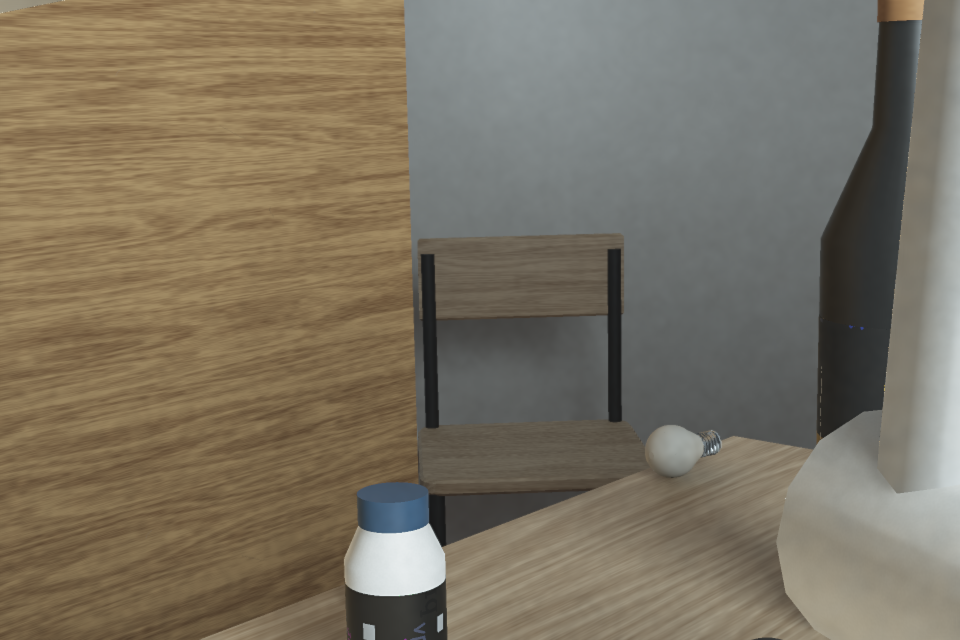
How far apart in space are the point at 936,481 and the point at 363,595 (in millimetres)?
265

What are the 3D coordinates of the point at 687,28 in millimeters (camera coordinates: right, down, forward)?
(500, -702, 3347)

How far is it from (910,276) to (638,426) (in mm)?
3136

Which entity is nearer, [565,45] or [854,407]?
[854,407]

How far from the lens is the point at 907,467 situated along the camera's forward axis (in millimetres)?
393

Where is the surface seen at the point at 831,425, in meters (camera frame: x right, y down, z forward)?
(0.162, 0.049, 0.641)

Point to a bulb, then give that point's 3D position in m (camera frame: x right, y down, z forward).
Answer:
(679, 449), at (0.130, 0.084, 0.905)

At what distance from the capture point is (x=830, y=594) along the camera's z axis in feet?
1.361

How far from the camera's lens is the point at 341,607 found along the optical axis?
27.78 inches

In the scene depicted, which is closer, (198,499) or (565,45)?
(198,499)

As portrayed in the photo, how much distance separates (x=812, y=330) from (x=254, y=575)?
2.569 m

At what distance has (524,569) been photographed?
755 millimetres

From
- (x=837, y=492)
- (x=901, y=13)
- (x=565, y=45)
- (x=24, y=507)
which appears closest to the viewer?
(x=837, y=492)

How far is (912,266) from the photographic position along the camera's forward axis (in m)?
0.392

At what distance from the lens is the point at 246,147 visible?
1089 mm

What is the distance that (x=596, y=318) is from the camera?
11.328 ft

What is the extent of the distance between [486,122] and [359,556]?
2.843m

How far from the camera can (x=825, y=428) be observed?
2.120ft
